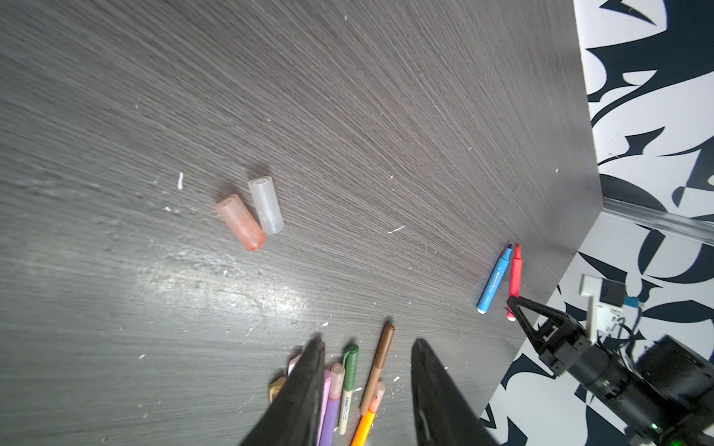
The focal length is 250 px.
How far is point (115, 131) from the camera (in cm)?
12.9
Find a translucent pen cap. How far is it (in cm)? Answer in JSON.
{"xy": [261, 184], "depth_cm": 16.5}
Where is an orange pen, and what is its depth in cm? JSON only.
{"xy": [368, 419], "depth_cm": 34.1}
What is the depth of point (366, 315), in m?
0.29
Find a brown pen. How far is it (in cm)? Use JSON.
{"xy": [388, 335], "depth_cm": 30.6}
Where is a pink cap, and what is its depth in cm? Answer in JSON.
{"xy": [231, 209], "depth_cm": 16.0}
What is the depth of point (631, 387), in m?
0.32
